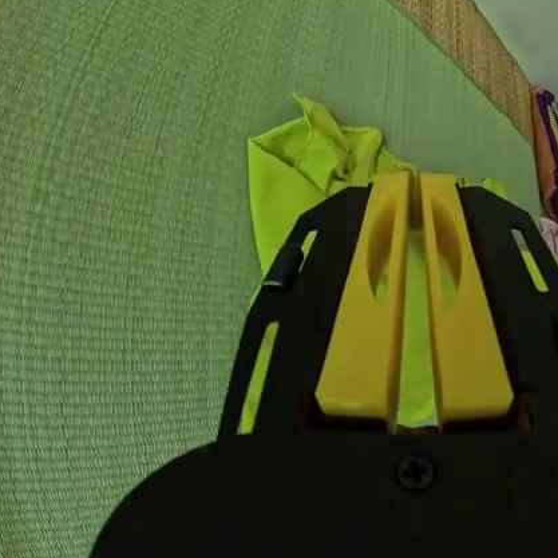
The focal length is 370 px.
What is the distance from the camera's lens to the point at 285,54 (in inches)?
15.66

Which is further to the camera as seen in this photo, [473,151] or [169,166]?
[473,151]

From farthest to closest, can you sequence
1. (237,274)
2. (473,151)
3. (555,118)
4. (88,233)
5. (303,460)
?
(555,118) > (473,151) > (237,274) > (88,233) > (303,460)

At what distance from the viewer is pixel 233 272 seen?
36.5cm

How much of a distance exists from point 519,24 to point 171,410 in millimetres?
1244

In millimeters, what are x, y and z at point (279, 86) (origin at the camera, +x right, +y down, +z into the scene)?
(-10, -213, 395)

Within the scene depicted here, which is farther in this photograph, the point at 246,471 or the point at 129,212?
the point at 129,212

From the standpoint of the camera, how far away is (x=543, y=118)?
94.5 cm

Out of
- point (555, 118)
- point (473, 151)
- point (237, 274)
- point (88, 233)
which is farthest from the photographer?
point (555, 118)

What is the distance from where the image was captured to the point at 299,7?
405 mm

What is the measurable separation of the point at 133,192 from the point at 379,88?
0.387 m

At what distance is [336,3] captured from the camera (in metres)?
0.440

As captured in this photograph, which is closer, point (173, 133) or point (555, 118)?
point (173, 133)

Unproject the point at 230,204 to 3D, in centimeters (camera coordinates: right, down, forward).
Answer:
(-4.8, -6.9, 36.4)

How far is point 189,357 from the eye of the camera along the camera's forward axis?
1.099 ft

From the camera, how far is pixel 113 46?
28.7 centimetres

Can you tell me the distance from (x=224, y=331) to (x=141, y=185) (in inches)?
5.69

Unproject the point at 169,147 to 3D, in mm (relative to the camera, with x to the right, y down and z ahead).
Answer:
(-103, -110, 328)

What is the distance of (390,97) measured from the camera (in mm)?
511

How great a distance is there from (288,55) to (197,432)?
1.334ft

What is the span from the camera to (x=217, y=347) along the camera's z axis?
1.152 feet

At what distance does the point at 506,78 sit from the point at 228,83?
3.131 ft

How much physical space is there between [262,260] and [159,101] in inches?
6.85
